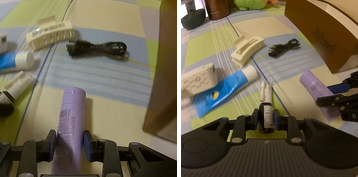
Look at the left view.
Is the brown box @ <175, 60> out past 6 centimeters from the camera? yes
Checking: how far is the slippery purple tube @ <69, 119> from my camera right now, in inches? approx. 5.3 inches
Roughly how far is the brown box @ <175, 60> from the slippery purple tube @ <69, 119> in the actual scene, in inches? approx. 4.5 inches
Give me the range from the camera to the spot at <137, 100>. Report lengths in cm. approx. 19.6 centimeters
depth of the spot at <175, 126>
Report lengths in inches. approx. 4.9 inches
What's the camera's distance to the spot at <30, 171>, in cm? approx. 5.6 centimeters
